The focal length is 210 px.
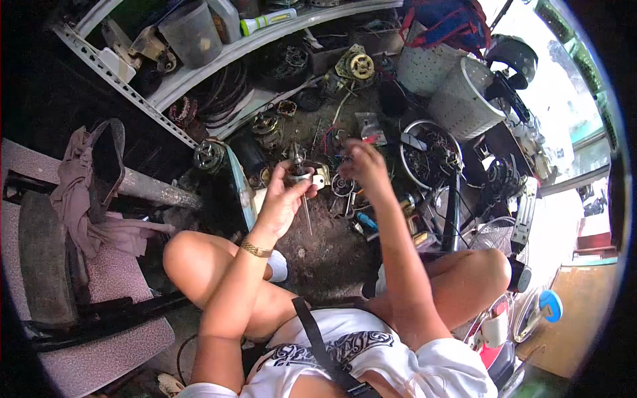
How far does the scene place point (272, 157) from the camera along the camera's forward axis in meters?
0.771

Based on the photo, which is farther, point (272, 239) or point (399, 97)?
point (399, 97)

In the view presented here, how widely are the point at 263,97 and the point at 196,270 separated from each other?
74.1 cm

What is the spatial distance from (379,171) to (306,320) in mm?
298

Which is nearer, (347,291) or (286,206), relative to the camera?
(286,206)

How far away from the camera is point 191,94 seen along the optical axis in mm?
558

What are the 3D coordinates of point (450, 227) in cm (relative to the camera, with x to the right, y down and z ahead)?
(45.9, 9.3, 55.5)

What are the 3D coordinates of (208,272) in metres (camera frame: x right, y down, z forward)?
(-0.183, 0.131, 0.318)

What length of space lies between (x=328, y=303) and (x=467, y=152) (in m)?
0.886

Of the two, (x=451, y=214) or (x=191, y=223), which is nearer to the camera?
(x=451, y=214)

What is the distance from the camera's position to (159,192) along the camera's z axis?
43.7 cm

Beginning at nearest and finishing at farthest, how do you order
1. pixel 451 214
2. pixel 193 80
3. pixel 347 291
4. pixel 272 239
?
pixel 272 239
pixel 193 80
pixel 451 214
pixel 347 291

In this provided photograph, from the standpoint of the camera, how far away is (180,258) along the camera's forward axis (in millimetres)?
307

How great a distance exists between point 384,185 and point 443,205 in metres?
0.566

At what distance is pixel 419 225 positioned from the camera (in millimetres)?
737

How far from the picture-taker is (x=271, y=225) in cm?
32.4

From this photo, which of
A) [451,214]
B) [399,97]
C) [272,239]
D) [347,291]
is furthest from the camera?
[399,97]

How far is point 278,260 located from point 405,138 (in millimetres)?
642

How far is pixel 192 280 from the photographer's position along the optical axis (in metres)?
0.304

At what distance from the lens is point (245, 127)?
0.790 m

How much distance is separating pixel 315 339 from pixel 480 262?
0.348 m

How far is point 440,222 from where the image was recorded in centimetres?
70.7

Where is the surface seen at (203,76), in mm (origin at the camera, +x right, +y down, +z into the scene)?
(-306, -351, 447)
